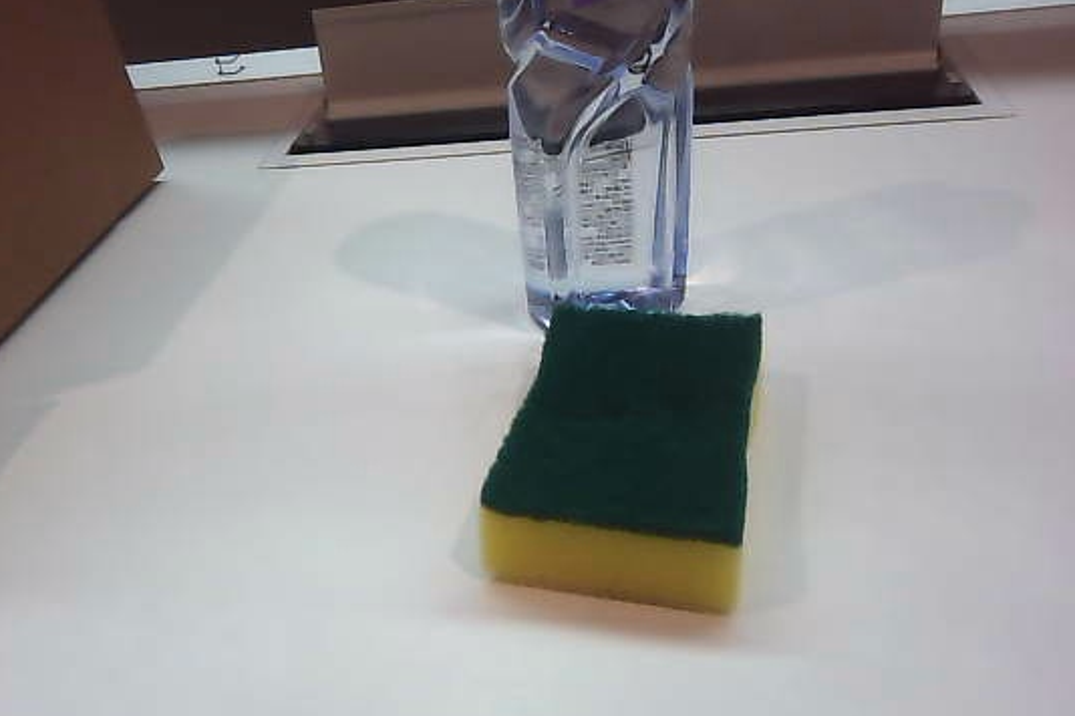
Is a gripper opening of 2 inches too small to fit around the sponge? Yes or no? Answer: yes
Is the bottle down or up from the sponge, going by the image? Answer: up
